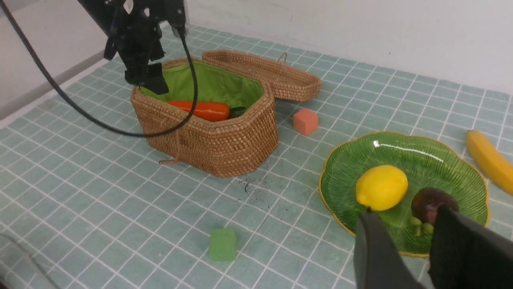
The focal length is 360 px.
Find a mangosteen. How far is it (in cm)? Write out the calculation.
Position in the image: (431, 198)
Edge pixels: (411, 223), (447, 193)
Apparent span = √((447 - 411)² + (223 - 193)²) = 47 px
True span ≈ 6.8 cm
Depth = focal length × true span / apparent span = 360 × 6.8 / 47 = 52.1 cm
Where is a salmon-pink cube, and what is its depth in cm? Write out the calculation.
Position in the image: (305, 119)
Edge pixels: (305, 108), (305, 135)
Apparent span = 135 - 108 = 27 px
True span ≈ 5.4 cm
Depth = focal length × true span / apparent span = 360 × 5.4 / 27 = 72.0 cm
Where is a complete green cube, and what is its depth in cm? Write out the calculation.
Position in the image: (223, 236)
Edge pixels: (209, 244), (236, 244)
Apparent span = 236 - 209 = 27 px
True span ≈ 3.9 cm
Depth = focal length × true span / apparent span = 360 × 3.9 / 27 = 52.0 cm
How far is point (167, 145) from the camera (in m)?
0.68
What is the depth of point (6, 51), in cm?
94.3
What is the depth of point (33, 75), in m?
0.99
